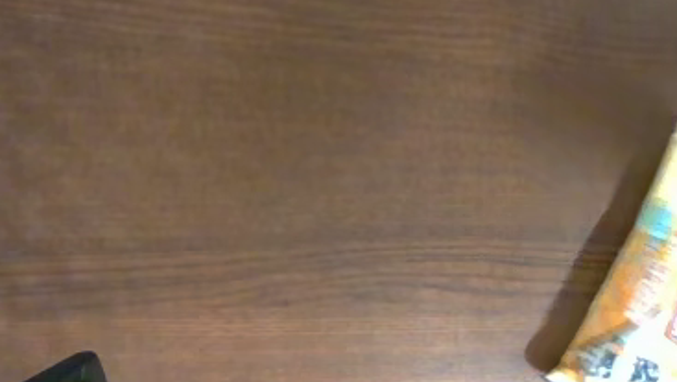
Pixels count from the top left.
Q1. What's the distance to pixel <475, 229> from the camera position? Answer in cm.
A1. 41.6 centimeters

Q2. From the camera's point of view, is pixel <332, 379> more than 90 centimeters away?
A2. no

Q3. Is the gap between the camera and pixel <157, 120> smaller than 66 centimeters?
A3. yes

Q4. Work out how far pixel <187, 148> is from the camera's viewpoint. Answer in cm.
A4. 39.0 centimeters

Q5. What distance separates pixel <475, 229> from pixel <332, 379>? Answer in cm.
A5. 13.9 centimeters

